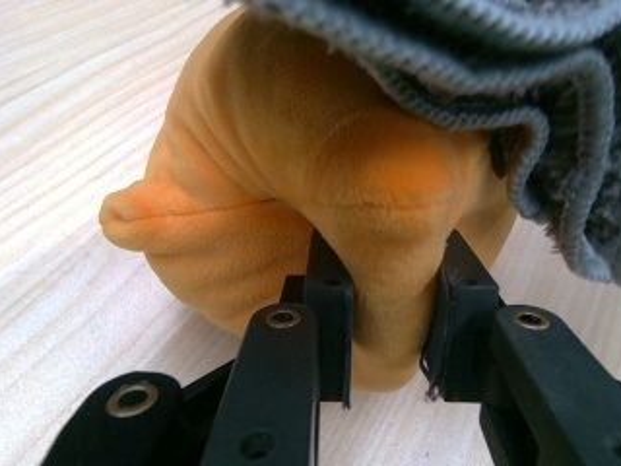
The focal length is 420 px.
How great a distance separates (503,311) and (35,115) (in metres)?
0.231

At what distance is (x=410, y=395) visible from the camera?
0.160 metres

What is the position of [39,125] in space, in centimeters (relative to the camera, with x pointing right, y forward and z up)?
(-12.9, 21.1, 5.2)

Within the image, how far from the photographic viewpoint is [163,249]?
108mm

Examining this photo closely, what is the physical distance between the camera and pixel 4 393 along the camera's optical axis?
0.145 meters

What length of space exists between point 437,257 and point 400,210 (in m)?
0.015

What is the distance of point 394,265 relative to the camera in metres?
0.079

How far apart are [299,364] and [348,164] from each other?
0.153 ft

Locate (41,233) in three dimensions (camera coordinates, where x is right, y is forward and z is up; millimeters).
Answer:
(-108, 179, 0)

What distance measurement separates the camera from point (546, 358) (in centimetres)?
5.9

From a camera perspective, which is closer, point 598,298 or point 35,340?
point 35,340

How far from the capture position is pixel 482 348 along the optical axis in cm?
7.5

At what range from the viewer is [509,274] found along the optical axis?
19.9 cm

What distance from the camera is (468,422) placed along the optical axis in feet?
0.515

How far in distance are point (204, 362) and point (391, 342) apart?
93 mm

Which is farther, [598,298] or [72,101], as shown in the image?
[72,101]

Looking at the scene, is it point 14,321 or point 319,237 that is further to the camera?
point 14,321
